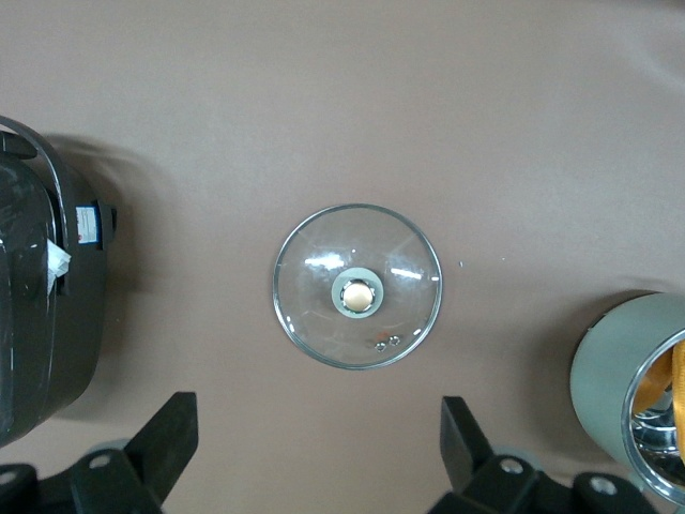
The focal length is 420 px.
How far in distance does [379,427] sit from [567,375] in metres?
0.288

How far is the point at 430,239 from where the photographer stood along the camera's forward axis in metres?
0.587

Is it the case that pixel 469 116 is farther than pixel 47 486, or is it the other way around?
pixel 469 116

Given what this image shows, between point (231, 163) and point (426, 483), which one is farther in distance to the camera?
point (426, 483)

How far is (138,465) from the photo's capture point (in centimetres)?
11.2

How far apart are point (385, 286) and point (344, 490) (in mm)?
323

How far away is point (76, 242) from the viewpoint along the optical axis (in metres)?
0.467

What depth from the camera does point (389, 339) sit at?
603 mm

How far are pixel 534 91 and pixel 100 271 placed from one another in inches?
24.76

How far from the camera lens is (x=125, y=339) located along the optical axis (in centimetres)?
61.2

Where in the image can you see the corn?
(676, 378)

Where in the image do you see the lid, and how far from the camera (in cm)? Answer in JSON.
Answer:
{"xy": [321, 257], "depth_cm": 59.2}

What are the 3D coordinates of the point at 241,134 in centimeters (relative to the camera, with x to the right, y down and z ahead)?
(-14.5, -17.7, 57.5)

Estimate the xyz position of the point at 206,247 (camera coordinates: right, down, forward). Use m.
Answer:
(-0.200, -0.020, 0.594)

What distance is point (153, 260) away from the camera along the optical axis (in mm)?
598

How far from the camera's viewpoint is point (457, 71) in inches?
22.11

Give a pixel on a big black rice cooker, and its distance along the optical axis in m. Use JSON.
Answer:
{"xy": [37, 311], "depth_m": 0.443}

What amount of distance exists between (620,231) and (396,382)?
0.384 meters

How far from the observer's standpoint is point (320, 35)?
560 mm

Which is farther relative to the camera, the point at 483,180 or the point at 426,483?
the point at 426,483
